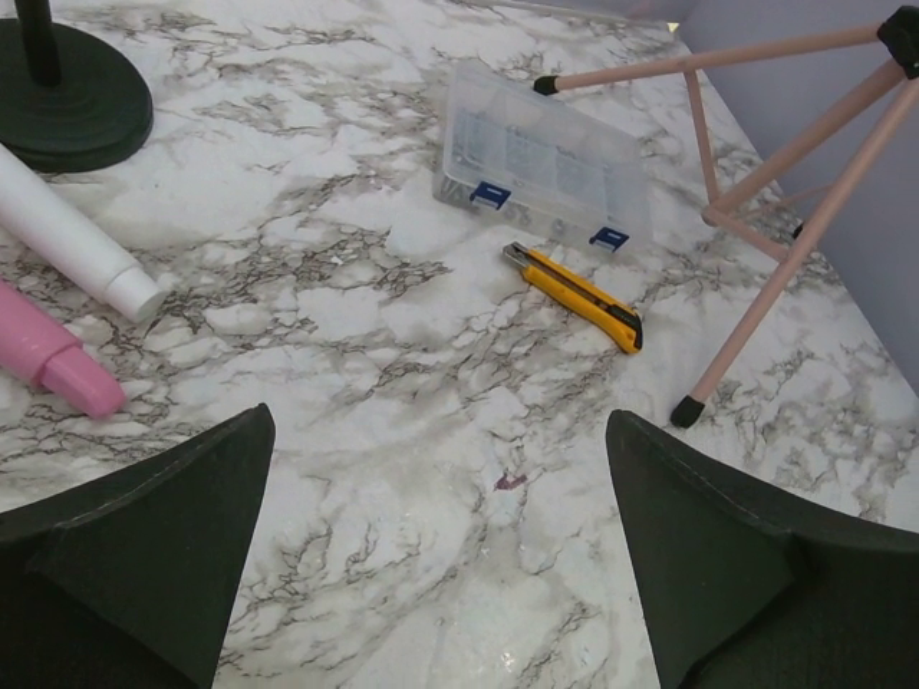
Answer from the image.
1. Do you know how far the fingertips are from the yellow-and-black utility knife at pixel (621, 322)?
36.3 centimeters.
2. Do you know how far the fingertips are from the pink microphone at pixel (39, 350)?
24.1 centimeters.
